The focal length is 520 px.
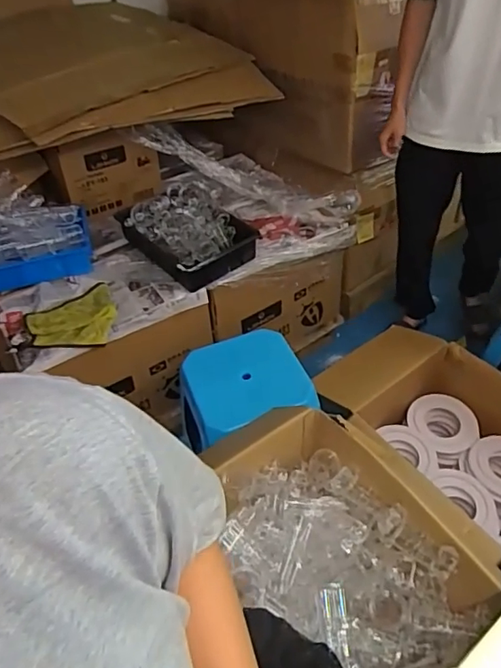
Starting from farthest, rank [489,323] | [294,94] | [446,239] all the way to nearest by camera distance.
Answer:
[446,239] → [489,323] → [294,94]

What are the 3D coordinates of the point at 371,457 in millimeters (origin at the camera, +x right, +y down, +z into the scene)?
(239, 242, 1041)

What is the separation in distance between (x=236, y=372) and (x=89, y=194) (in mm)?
825

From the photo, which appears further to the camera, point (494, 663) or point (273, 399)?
point (273, 399)

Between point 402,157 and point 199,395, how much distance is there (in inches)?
36.09

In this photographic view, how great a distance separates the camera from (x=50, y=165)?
1688mm

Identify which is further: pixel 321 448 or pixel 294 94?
pixel 294 94

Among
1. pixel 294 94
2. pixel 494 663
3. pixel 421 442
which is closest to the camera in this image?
pixel 494 663

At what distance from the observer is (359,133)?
1.646 metres

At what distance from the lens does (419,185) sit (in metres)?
1.599

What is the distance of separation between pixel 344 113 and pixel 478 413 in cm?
98.0

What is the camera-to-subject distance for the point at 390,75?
1.582m

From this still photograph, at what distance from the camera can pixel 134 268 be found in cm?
159.1

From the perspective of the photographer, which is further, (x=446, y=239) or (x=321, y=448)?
(x=446, y=239)

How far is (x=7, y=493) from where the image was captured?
0.225m

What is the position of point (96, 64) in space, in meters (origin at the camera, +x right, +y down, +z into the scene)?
(-0.428, -0.754, 1.440)

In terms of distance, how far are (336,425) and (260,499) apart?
21.0 cm

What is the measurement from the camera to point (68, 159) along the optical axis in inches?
64.39

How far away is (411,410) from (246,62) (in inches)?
49.43

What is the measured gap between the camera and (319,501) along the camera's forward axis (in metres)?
1.048

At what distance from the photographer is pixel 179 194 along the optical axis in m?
1.654

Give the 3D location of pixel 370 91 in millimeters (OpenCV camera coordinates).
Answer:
(365, -741, 1555)

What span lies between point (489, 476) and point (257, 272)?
0.857 m
